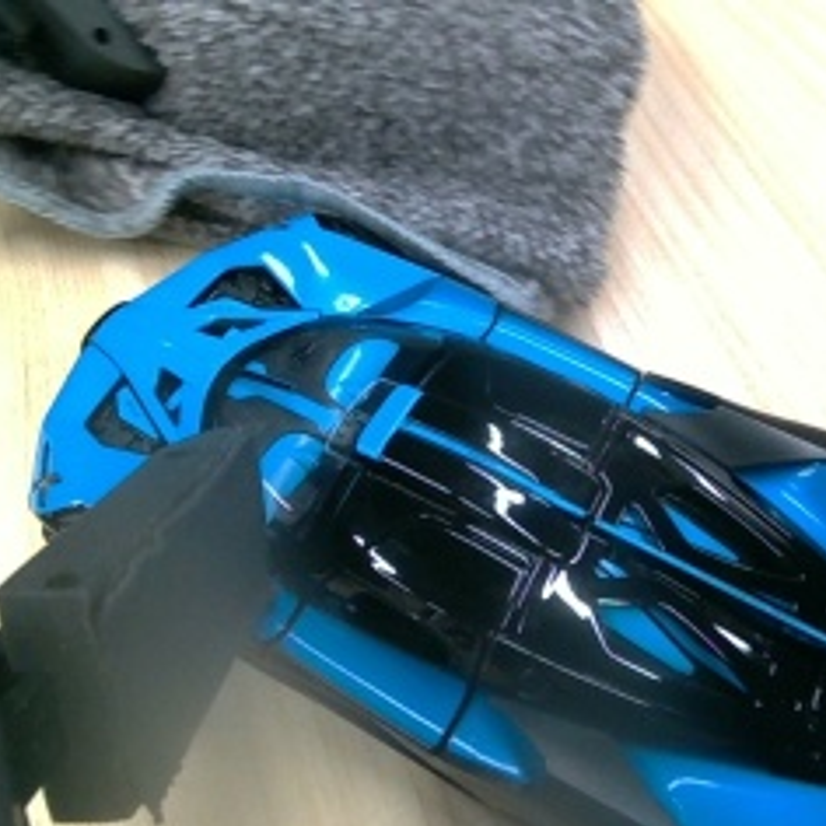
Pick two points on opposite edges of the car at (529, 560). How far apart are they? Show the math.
Real size ≈ 5.4 cm
Opposite edges: (438, 773), (615, 361)
Apparent size = √((615 − 438)² + (773 − 361)²) = 448 px
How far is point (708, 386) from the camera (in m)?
0.141
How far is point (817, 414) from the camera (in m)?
0.138
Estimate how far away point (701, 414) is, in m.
0.096
